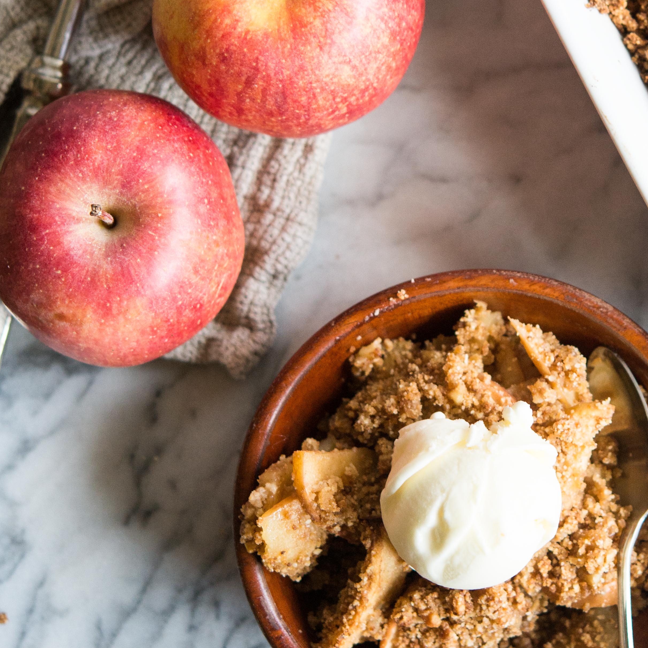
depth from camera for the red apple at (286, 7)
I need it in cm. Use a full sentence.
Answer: From the viewpoint of this photo, the red apple at (286, 7) is 35.1 centimeters away.
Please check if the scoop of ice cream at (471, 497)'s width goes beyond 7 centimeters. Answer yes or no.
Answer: no
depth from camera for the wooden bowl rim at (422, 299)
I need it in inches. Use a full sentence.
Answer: The wooden bowl rim at (422, 299) has a depth from the camera of 14.5 inches.
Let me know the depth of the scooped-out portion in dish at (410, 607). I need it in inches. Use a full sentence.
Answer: From the lens, the scooped-out portion in dish at (410, 607) is about 13.8 inches away.
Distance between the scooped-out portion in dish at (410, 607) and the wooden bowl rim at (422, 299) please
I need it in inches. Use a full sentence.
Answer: The straight-line distance between the scooped-out portion in dish at (410, 607) and the wooden bowl rim at (422, 299) is 3.5 inches.
